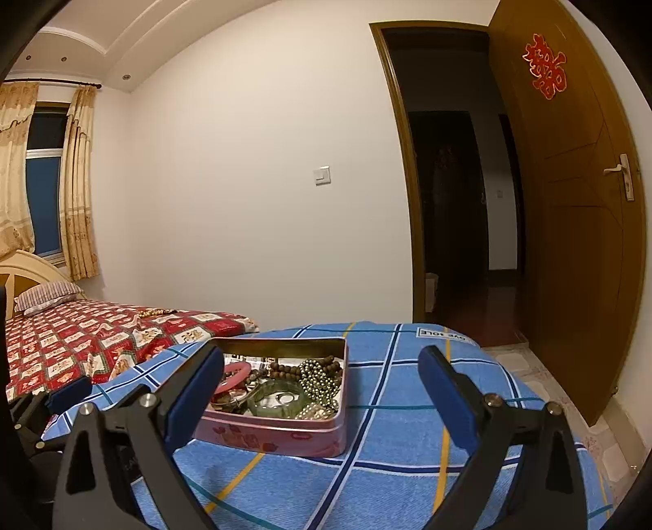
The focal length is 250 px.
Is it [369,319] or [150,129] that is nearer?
[369,319]

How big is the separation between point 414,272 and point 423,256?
3.76 inches

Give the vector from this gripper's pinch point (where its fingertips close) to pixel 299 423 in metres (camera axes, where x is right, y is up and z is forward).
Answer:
(-0.016, -0.076, 0.042)

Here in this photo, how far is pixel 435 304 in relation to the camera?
6.742 feet

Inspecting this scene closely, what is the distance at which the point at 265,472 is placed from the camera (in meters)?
0.160

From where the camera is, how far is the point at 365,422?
0.687 ft

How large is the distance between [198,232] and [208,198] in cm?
24.9

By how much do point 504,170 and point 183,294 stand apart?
3558mm

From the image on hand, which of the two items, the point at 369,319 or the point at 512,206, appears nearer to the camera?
the point at 369,319

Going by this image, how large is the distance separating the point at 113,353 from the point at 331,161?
1270 millimetres

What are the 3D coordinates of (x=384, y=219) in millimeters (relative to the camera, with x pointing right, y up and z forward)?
(338, 304, 1236)

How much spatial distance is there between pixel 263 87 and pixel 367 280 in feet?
4.510

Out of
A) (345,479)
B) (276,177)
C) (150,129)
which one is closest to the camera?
(345,479)

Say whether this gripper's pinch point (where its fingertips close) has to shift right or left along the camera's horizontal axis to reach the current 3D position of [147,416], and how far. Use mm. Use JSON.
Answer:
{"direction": "left", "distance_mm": 53}

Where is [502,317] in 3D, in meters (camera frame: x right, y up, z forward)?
(1.526, -0.327, 1.641)

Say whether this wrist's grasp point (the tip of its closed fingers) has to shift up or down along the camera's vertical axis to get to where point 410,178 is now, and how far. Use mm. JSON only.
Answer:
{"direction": "up", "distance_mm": 546}

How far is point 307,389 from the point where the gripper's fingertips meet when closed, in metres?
0.150

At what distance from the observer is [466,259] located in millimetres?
2536

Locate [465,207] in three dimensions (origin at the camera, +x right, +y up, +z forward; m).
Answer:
(1.670, 0.809, 2.411)

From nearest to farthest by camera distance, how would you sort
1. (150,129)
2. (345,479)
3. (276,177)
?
(345,479), (276,177), (150,129)

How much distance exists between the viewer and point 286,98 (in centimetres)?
120.5

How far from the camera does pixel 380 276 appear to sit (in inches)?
51.66

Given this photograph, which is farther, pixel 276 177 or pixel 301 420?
pixel 276 177

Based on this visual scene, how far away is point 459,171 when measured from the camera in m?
2.333

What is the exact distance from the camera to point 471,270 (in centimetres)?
254.9

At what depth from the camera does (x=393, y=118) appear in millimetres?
1079

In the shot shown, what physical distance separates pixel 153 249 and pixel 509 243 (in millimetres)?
3725
